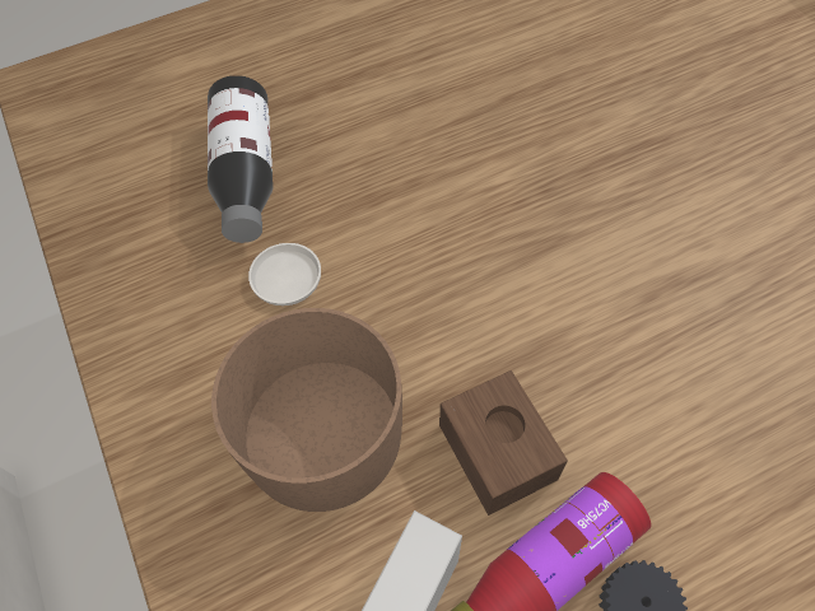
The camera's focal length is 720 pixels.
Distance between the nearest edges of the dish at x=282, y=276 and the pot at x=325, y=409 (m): 0.047
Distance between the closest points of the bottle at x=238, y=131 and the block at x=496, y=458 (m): 0.198
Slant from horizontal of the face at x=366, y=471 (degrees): 89
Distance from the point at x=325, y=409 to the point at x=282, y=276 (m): 0.115
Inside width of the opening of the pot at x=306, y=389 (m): 0.106
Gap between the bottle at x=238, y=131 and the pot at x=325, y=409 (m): 0.106
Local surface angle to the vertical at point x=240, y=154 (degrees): 78
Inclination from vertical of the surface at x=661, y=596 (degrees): 90
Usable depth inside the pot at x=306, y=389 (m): 0.068
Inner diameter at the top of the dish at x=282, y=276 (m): 0.051
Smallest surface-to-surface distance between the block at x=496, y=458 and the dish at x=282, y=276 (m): 0.138
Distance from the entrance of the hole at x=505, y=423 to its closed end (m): 0.010
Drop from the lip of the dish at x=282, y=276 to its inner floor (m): 0.006
